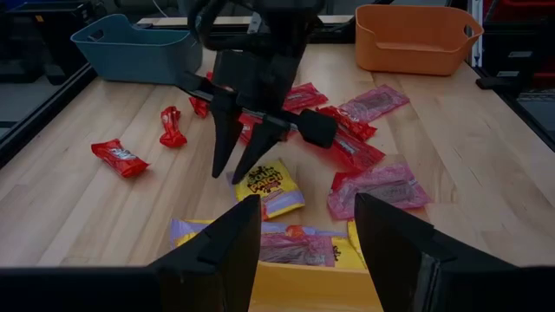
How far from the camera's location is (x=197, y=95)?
1.017 ft

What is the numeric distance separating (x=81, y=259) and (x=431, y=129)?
1.487 ft

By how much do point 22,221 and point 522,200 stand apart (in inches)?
21.79

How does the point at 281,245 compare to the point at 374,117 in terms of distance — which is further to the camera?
the point at 374,117

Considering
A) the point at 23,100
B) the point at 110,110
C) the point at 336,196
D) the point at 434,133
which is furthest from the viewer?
the point at 23,100

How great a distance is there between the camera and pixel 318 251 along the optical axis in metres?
0.26

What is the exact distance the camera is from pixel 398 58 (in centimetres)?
49.1

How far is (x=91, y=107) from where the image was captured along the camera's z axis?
46.0 centimetres

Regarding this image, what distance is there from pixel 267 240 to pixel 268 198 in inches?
2.08

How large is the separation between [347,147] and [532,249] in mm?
209

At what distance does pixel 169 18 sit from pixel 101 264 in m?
0.67

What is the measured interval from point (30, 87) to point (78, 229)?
256.7 centimetres

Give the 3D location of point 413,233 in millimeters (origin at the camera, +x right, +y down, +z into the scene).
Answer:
(34, 19, 71)

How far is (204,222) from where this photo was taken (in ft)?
0.97

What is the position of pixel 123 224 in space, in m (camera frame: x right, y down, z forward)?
(-0.167, 0.071, 0.299)

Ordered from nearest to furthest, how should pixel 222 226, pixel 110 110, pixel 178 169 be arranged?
pixel 222 226, pixel 178 169, pixel 110 110

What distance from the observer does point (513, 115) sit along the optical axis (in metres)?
0.42

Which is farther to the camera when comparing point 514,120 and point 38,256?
point 514,120

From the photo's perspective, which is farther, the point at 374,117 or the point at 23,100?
the point at 23,100

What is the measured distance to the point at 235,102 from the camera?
0.968 ft

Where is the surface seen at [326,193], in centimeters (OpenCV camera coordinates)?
(5.4, 4.1, 32.3)

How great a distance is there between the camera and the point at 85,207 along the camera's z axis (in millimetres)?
316

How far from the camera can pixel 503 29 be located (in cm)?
60.3
